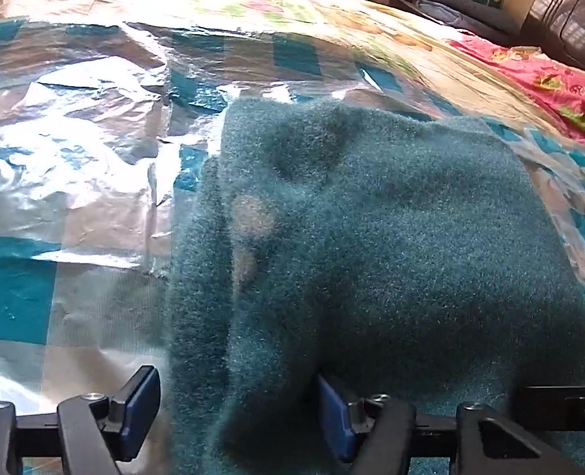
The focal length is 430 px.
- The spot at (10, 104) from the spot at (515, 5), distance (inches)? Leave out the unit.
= 75.6
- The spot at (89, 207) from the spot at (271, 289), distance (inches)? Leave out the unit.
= 4.7
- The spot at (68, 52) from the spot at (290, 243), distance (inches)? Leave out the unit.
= 12.6
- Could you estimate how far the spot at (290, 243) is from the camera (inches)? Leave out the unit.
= 6.7
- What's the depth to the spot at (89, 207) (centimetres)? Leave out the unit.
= 21.1
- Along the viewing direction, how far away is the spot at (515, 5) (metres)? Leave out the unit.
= 1.471
